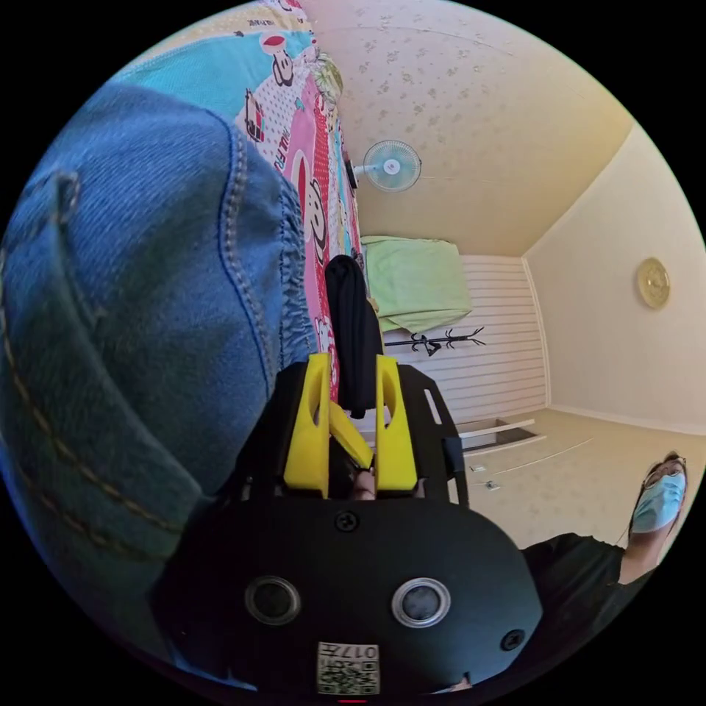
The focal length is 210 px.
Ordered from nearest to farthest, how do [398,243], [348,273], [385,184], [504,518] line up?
[348,273] → [504,518] → [385,184] → [398,243]

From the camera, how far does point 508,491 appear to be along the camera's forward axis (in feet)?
2.799

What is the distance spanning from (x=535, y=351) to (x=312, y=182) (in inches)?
119.04

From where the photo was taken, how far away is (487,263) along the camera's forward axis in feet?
7.169

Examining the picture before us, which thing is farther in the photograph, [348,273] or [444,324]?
[444,324]

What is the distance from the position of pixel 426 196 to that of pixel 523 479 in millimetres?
2302

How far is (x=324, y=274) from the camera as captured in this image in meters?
0.380

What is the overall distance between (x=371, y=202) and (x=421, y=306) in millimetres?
1115

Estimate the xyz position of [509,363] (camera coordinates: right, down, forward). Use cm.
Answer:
(184.2, 2.5, 212.5)

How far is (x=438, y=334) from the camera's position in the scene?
2.198 metres

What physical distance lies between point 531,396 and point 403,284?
7.129 ft

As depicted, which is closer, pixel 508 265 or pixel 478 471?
pixel 478 471

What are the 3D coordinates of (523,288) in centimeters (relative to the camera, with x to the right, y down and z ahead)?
(222.0, -97.8, 214.9)

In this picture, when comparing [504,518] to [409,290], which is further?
[409,290]

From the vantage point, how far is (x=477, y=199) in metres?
1.384

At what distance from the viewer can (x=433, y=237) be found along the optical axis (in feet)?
6.569

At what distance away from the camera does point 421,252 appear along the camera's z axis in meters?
1.998

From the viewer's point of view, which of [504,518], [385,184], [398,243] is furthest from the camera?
[398,243]

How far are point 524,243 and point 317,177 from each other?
290.6cm

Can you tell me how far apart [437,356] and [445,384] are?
322 millimetres

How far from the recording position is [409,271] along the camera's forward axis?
2000 millimetres

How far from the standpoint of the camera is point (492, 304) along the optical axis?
215.2 cm

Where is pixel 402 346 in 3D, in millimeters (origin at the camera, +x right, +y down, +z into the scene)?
(506, -168, 2301)
